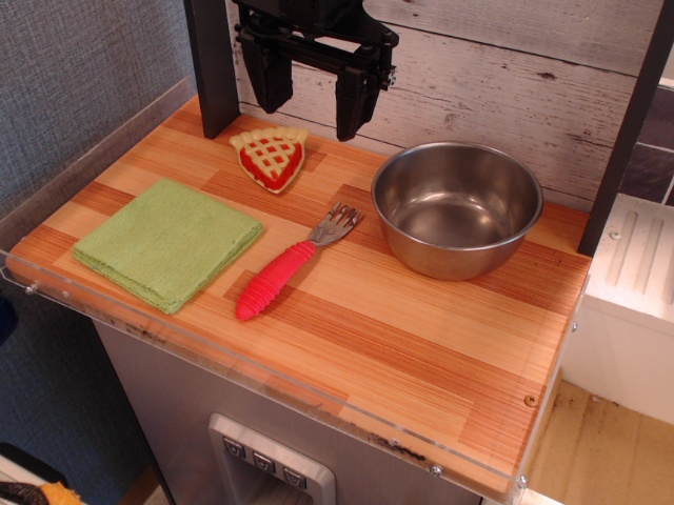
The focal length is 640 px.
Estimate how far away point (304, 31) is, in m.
0.34
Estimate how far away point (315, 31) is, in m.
0.34
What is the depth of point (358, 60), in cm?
34.1
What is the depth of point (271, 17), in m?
0.35
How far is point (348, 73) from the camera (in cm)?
34.0
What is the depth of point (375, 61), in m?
0.35
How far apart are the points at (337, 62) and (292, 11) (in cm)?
3.6
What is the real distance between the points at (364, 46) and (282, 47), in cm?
5.1
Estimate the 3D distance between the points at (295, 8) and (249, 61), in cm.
5.1
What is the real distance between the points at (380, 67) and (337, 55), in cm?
2.7
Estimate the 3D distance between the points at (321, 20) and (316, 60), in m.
0.03
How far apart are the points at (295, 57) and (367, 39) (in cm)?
5.3
